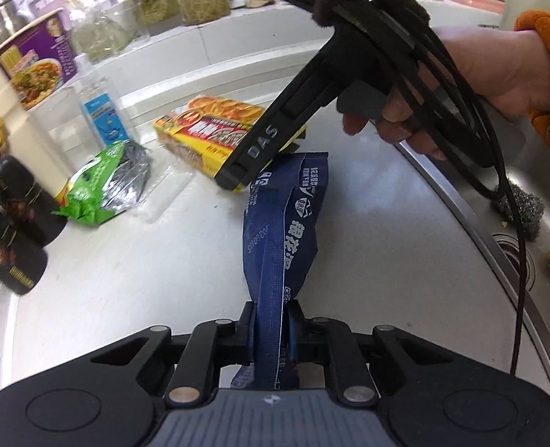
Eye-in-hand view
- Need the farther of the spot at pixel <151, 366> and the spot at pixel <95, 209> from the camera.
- I think the spot at pixel <95, 209>.
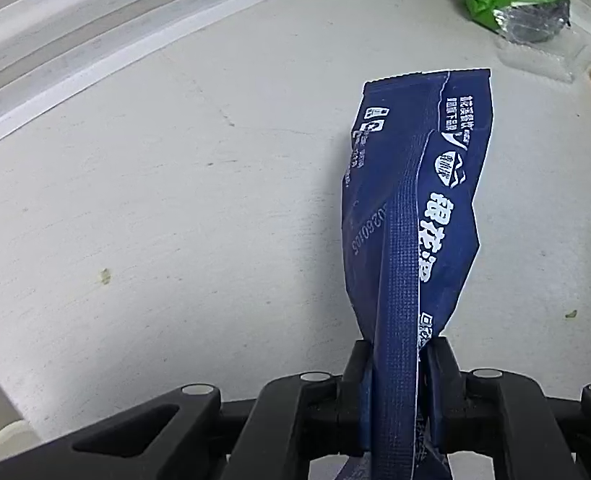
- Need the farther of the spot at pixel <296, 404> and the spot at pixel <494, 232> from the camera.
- I think the spot at pixel <494, 232>.
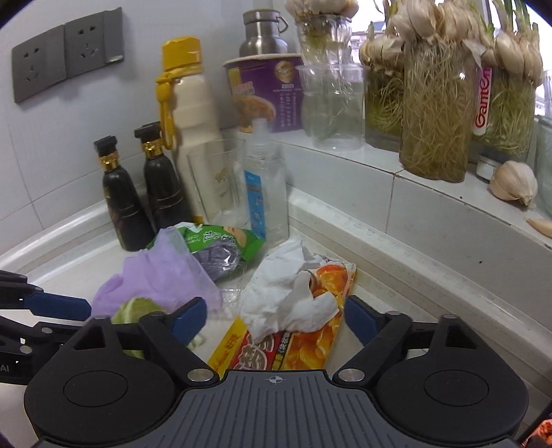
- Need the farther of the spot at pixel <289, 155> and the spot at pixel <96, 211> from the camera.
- I think the spot at pixel <96, 211>.
